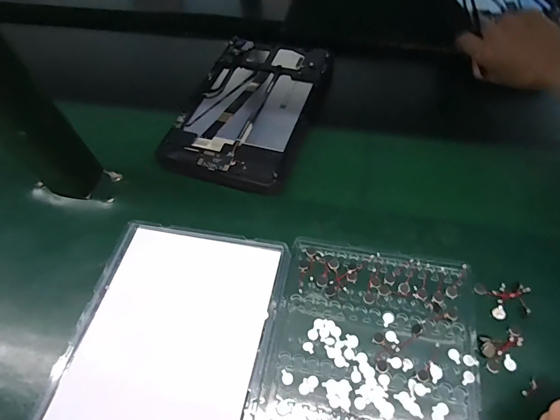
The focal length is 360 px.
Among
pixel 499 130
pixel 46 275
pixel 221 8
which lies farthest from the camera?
pixel 221 8

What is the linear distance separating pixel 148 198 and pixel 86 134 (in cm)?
14.1

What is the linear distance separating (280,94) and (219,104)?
0.08 metres

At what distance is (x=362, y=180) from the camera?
1.347ft

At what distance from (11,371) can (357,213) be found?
0.34 meters

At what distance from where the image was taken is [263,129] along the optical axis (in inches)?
17.15

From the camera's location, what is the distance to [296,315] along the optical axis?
1.050 feet

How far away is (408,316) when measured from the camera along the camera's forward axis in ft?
1.03

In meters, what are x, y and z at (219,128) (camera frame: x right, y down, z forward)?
(-0.072, -0.099, 0.440)

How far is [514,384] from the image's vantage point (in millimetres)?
283

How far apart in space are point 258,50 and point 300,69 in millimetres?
75

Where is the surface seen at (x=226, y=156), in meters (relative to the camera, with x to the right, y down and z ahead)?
(-0.060, -0.060, 0.410)

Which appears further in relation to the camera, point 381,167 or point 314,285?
point 381,167

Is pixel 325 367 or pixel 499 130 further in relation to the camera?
pixel 499 130

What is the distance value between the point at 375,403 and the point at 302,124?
0.30 meters

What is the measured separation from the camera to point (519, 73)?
1.283ft

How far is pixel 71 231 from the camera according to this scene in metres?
0.39

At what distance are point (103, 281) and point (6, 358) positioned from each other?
0.317 ft

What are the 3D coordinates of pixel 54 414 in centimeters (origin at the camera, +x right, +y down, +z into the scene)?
(-17.4, 15.9, 28.8)

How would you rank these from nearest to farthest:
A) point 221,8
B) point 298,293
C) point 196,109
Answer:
point 298,293
point 196,109
point 221,8

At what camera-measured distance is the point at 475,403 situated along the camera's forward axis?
10.83 inches

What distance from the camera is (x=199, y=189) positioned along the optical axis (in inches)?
16.19

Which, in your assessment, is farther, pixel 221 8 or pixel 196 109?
pixel 221 8
